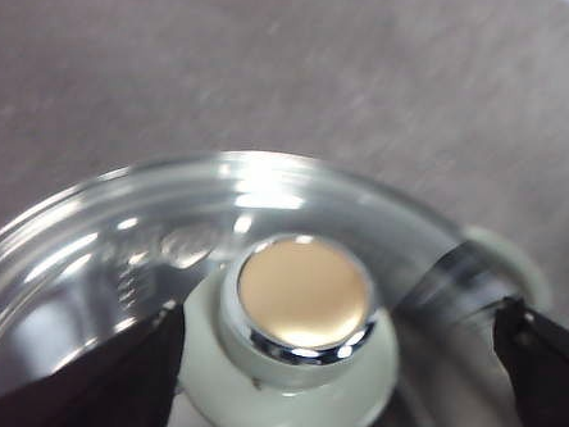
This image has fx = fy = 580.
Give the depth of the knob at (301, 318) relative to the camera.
approx. 16.3 cm
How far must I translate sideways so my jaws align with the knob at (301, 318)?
left 1.2 cm
